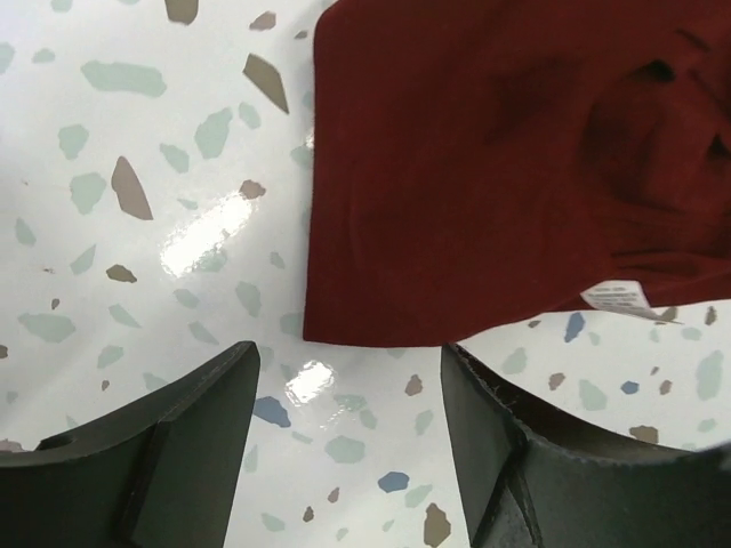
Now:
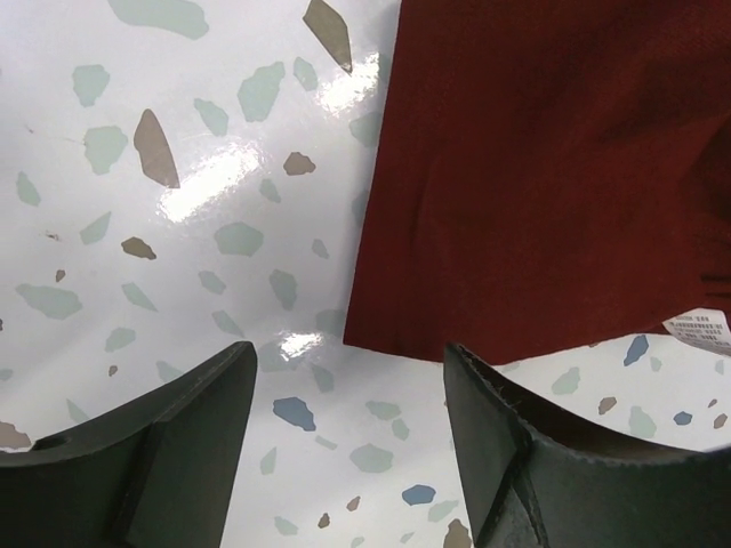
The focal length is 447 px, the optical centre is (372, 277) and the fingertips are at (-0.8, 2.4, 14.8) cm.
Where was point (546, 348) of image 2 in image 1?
[479, 327]
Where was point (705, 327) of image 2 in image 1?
[621, 295]
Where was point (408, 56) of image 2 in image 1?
[325, 88]
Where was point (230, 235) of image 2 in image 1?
[199, 255]
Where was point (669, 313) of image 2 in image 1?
[585, 285]
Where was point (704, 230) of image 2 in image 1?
[605, 211]
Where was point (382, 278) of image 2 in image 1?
[331, 279]
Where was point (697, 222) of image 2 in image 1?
[596, 204]
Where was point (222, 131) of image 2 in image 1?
[184, 169]
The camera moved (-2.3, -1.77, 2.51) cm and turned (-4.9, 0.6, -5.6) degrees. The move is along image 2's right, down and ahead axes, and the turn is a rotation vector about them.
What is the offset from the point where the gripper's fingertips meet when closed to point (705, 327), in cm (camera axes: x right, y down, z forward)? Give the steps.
In image 1: (621, 295)
Lens distortion: small
With the camera's turn undone = (621, 295) rotated by (4.9, -0.6, 5.6) degrees = (613, 281)
Disparity in x = 613 - 705 = -92 px
Pixels from centre = 613 - 372 = 241 px
Depth = (focal length × move right - pixels from centre × move ahead) / disparity = (447 × (-2.3) - 241 × 2.51) / (-92) = (-1028.1 - 604.91) / (-92) = -1633.01 / (-92) = 17.8 cm
Right of the camera = (x - centre x) × depth / focal length = (705 - 372) × 17.8 / 447 = 13.3 cm
Down from the camera = (y - centre y) × depth / focal length = (327 - 277) × 17.8 / 447 = 2.0 cm
Offset = (right, down, depth) - fingertips = (13.3, 2.0, 17.8) - (-0.8, 2.4, 14.8) = (14.1, -0.4, 3.0) cm
Would the fingertips close on that exact spot? no
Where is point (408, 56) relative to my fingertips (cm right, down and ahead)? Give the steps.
In image 1: (325, 88)
Lens distortion: small
With the camera's turn undone = (325, 88) rotated by (4.9, -0.6, 5.6) degrees = (340, 37)
Disparity in x = 340 - 408 = -68 px
Pixels from centre = 340 - 372 = -32 px
Depth = (focal length × move right - pixels from centre × move ahead) / disparity = (447 × (-2.3) - (-32) × 2.51) / (-68) = (-1028.1 - (-80.32)) / (-68) = -947.78 / (-68) = 13.9 cm
Right of the camera = (x - centre x) × depth / focal length = (408 - 372) × 13.9 / 447 = 1.1 cm
Down from the camera = (y - centre y) × depth / focal length = (56 - 277) × 13.9 / 447 = -6.9 cm
Offset = (right, down, depth) - fingertips = (1.1, -6.9, 13.9) - (-0.8, 2.4, 14.8) = (1.9, -9.3, -0.9) cm
Would the fingertips close on that exact spot? no
